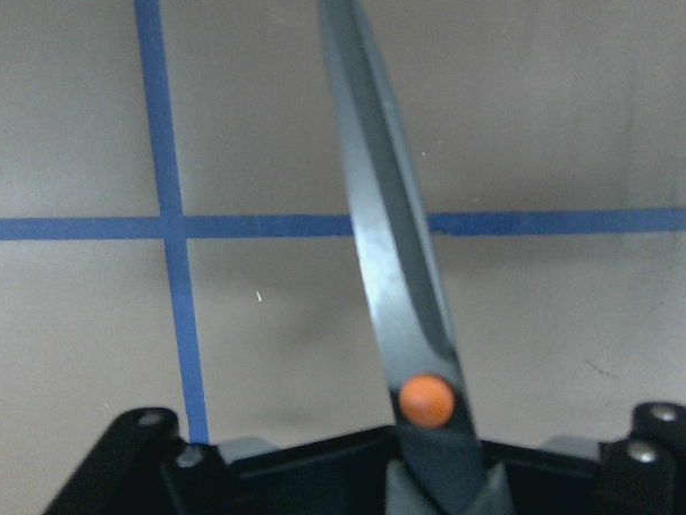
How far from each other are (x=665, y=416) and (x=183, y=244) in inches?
7.16

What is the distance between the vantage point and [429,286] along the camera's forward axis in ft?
0.383

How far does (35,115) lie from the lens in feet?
0.706

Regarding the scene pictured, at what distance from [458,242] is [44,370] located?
19.3cm

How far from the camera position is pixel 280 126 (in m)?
0.211

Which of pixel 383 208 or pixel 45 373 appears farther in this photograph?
pixel 45 373

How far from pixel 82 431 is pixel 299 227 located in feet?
0.464

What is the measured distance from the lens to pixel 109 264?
8.93 inches

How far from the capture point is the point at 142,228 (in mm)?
222

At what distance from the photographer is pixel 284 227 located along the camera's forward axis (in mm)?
219

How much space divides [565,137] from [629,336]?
0.089 meters

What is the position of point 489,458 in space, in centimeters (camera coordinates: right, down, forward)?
(3.1, 4.3, 11.2)

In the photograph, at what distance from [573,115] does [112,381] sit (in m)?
0.226

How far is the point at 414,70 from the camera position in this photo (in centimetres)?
20.3

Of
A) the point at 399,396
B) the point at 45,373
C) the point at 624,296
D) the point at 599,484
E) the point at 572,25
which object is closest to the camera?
the point at 599,484

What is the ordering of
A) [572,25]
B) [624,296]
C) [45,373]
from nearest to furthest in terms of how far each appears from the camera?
[572,25] < [624,296] < [45,373]

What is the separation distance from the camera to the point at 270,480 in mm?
108

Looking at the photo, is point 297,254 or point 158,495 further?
point 297,254

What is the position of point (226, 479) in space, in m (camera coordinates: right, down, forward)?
(-0.022, 0.042, 0.101)

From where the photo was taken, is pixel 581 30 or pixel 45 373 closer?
pixel 581 30

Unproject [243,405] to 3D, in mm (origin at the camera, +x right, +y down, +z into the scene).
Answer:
(-45, 67, 238)

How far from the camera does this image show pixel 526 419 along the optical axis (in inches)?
9.11

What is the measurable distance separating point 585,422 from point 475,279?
0.083 metres
